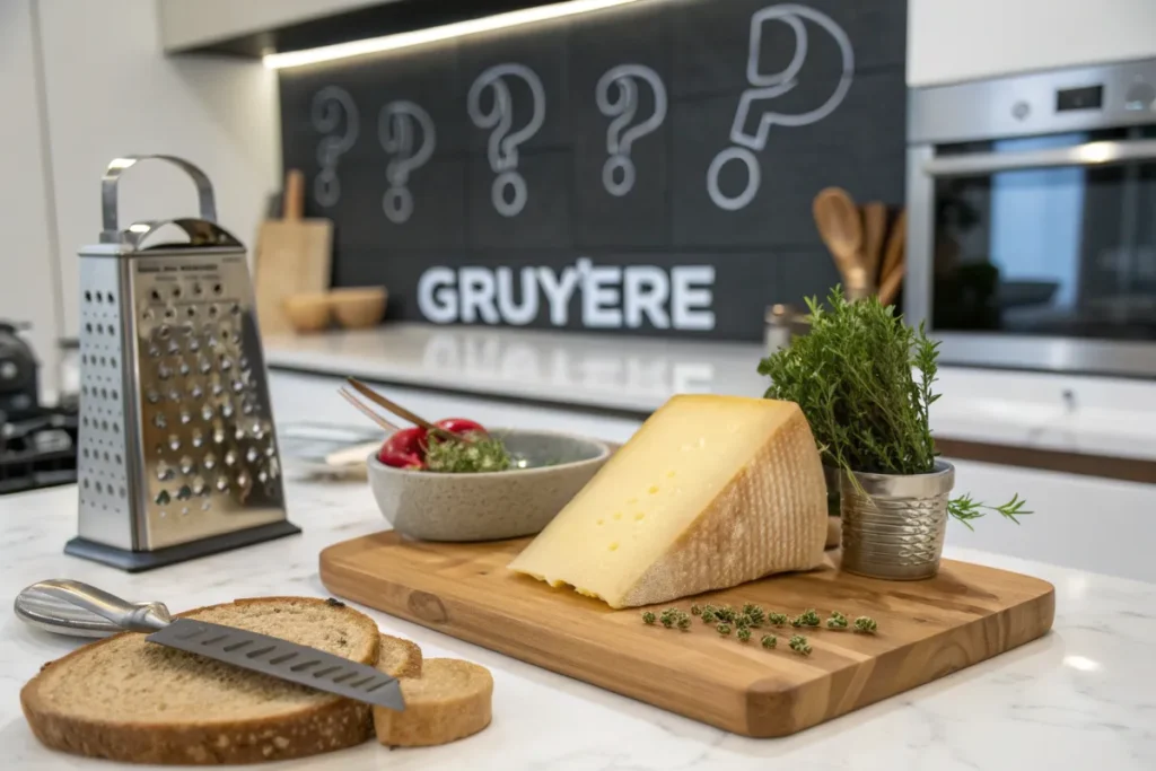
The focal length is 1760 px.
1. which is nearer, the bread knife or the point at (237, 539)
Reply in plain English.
Between the bread knife and the point at (237, 539), the one that comes first in depth is the bread knife.
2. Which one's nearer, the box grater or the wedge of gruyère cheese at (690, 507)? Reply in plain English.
Between the box grater and the wedge of gruyère cheese at (690, 507), the one more in the foreground is the wedge of gruyère cheese.
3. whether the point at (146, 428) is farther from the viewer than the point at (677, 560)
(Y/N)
Y
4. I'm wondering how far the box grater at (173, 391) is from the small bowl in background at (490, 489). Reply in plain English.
In the real scene, the small bowl in background at (490, 489) and the box grater at (173, 391) are separated by 21 centimeters, point to point.
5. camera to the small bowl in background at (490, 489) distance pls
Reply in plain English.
The estimated depth of the small bowl in background at (490, 489) from the camera is 105 centimeters.
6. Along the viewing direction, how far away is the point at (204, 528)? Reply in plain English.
From the lens, the point at (204, 528) is about 111 centimeters away.
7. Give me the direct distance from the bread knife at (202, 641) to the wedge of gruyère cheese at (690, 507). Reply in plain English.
The distance of the bread knife at (202, 641) from the wedge of gruyère cheese at (690, 507) is about 26 centimeters.
